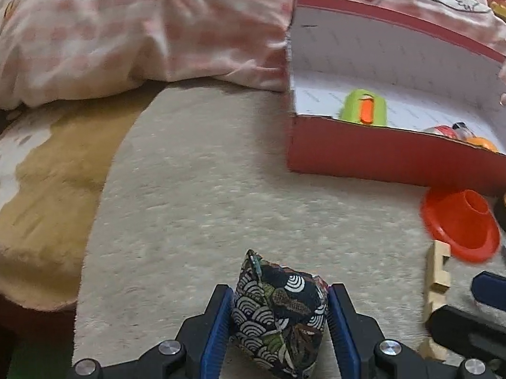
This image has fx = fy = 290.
1. Looking at the picture, what's the actual width of the dark patterned fabric bag in cm?
roughly 3.4 centimeters
2. Find the distance between the dark patterned fabric bag at (x=279, y=325) and the beige blanket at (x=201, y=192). [cm]
Looks like 11.4 centimeters.
3. distance camera the dark patterned fabric bag
[cm]
Depth: 9.3 centimeters.
4. What is the distance between the camera and the beige blanket in cm?
It's 18.1 centimeters away.
